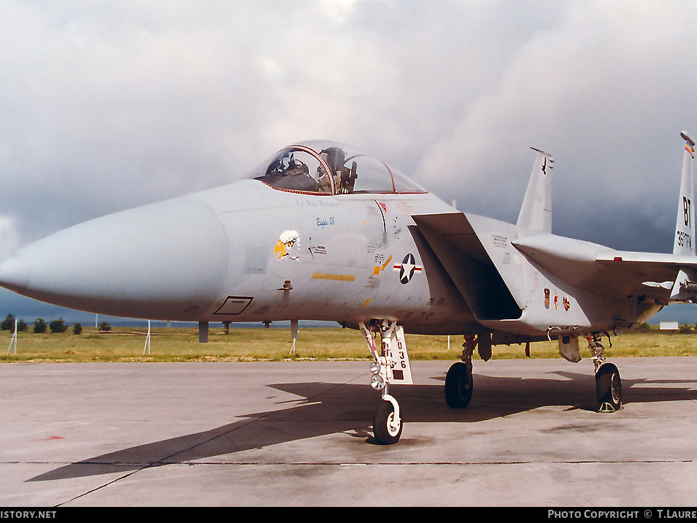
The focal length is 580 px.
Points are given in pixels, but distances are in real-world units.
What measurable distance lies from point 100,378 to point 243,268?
1230 cm

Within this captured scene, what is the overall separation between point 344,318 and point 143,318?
243cm

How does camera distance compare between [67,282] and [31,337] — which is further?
[31,337]

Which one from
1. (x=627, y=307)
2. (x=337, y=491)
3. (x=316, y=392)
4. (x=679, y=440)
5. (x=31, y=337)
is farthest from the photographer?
(x=31, y=337)

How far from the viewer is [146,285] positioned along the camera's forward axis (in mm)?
4002

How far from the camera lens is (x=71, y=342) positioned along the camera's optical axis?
34594 mm

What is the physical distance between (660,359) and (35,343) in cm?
3137

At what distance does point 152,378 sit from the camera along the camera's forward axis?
1503 cm

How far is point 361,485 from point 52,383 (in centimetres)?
1186

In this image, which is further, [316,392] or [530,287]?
[316,392]

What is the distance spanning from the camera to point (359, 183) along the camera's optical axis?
635cm

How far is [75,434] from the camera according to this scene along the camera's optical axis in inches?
297

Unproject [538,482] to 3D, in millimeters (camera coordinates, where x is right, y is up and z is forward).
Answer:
(1612, -1868, 4922)

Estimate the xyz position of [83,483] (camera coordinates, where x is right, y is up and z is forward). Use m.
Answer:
(-2.31, -1.93, 5.03)

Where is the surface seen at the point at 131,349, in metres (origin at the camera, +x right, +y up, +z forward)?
(-10.48, -4.25, 27.92)

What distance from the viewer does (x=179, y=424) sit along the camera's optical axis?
8.37 m

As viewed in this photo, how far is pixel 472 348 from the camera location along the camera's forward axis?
10.0 m

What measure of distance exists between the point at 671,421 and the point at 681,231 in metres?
6.46

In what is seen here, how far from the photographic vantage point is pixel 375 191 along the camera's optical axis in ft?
21.3

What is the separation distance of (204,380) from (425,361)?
9297 millimetres

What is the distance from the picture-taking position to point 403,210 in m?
6.75

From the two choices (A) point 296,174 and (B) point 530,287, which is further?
(B) point 530,287

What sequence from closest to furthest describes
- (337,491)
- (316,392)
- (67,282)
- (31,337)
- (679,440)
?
(67,282) < (337,491) < (679,440) < (316,392) < (31,337)
